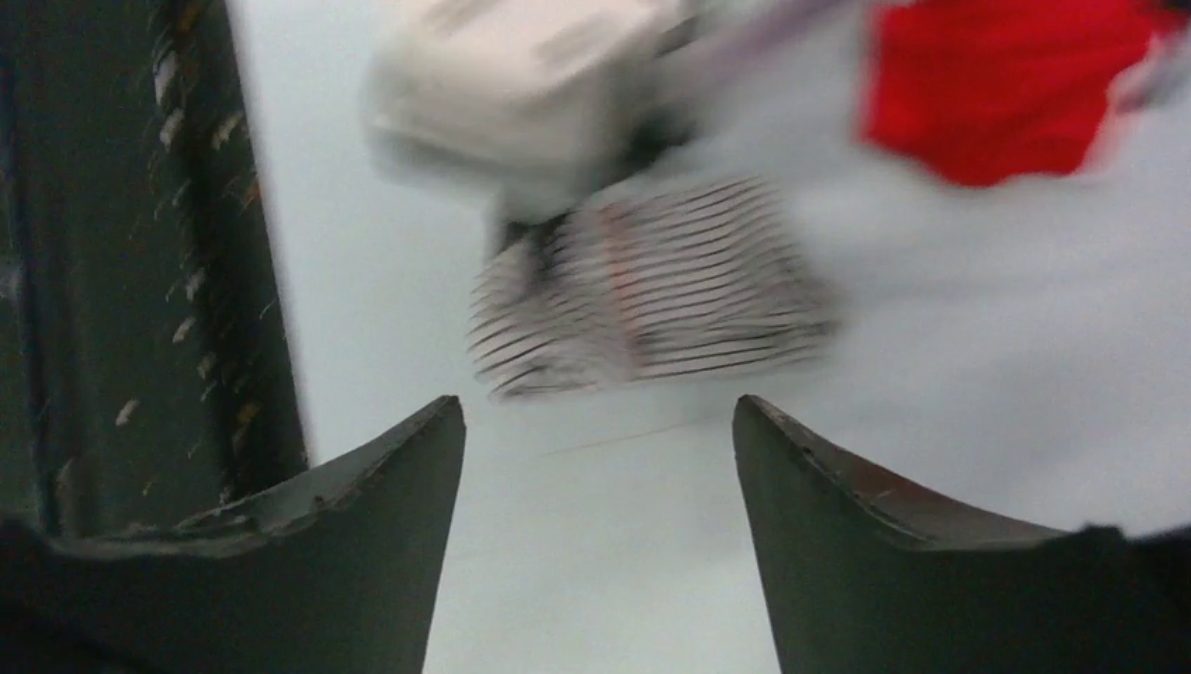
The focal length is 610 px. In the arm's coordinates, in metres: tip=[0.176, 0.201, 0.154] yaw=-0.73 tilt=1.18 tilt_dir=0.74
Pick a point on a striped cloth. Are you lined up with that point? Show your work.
Striped cloth: pixel (659, 287)
Where the gripper would land if lowered straight down: (529, 456)
Error right in the image ~ 0.063 m
Error up in the image ~ 0.086 m
Image right, in the arm's axes = (cos(yaw), sin(yaw)) = (cos(-0.73), sin(-0.73)) = (0.745, -0.667)
Image up, in the arm's axes = (-sin(yaw), cos(yaw)) = (0.667, 0.745)
Move = error right * image right + error up * image up = 0.063 * (0.745, -0.667) + 0.086 * (0.667, 0.745) = (0.104, 0.022) m
Target = tip + move = (0.176, 0.201) + (0.104, 0.022) = (0.280, 0.223) m
Length of the move = sqrt(0.104**2 + 0.022**2) = 0.106 m
Lined up (within 0.02 m)? 0.106 >= 0.02, so no
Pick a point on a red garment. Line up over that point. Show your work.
Red garment: pixel (999, 70)
Where the gripper would land if lowered straight down: (529, 456)
Error right in the image ~ 0.262 m
Error up in the image ~ 0.224 m
Image right, in the arm's axes = (cos(yaw), sin(yaw)) = (cos(-0.73), sin(-0.73)) = (0.745, -0.667)
Image up, in the arm's axes = (-sin(yaw), cos(yaw)) = (0.667, 0.745)
Move = error right * image right + error up * image up = 0.262 * (0.745, -0.667) + 0.224 * (0.667, 0.745) = (0.345, -0.008) m
Target = tip + move = (0.176, 0.201) + (0.345, -0.008) = (0.521, 0.193) m
Length of the move = sqrt(0.345**2 + (-0.008)**2) = 0.345 m
Lined up before the move (within 0.02 m)? 0.345 >= 0.02, so no
